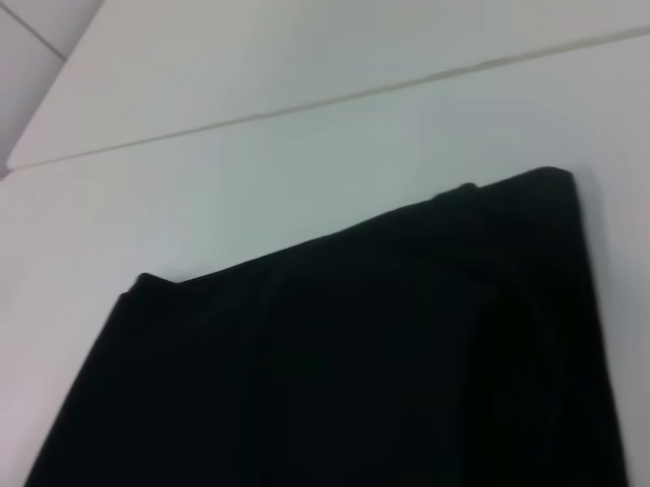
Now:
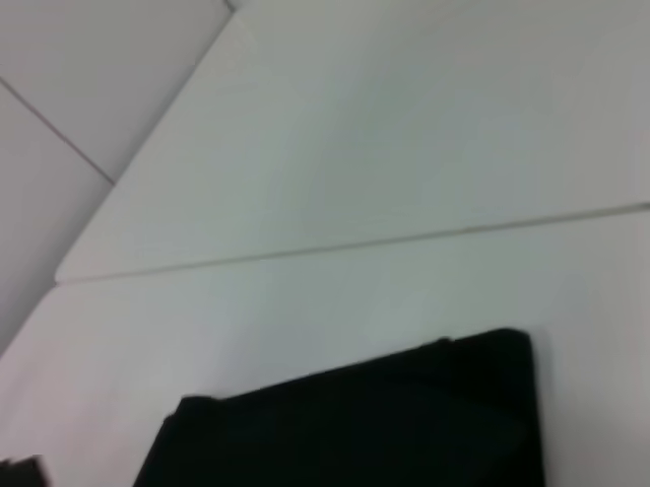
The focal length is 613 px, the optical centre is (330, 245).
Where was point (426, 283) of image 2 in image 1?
[439, 130]
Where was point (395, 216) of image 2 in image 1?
[397, 60]
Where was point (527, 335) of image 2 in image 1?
[570, 175]
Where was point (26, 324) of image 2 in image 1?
out of view
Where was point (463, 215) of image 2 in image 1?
[482, 49]
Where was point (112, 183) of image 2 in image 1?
[63, 59]
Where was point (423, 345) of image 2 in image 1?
[439, 197]
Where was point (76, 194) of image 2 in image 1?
[24, 71]
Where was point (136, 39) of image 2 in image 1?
out of view
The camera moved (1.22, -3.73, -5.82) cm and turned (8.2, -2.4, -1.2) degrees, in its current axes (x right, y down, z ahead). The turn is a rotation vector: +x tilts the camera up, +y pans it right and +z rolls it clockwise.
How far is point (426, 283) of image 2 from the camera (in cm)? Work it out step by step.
Match in image 1: (439, 130)
Lens distortion: small
Corrected for the turn = (439, 130) rotated by (-8.2, 2.4, 1.2) degrees = (465, 221)
Disparity in y = 221 - 283 = -62 px
Pixels from centre = 221 - 245 = -24 px
Depth = (focal length · move down - pixels from centre · move ahead) / disparity = (613 · (-3.73) - (-24) · (-5.82)) / (-62) = (-2286.49 - 139.68) / (-62) = -2426.17 / (-62) = 39.1 cm
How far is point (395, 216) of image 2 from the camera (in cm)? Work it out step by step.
Match in image 1: (397, 60)
Lens distortion: small
Corrected for the turn = (397, 60) rotated by (-8.2, 2.4, 1.2) degrees = (423, 153)
Disparity in y = 153 - 216 = -63 px
Pixels from centre = 153 - 245 = -92 px
Depth = (focal length · move down - pixels from centre · move ahead) / disparity = (613 · (-3.73) - (-92) · (-5.82)) / (-63) = (-2286.49 - 535.44) / (-63) = -2821.93 / (-63) = 44.8 cm
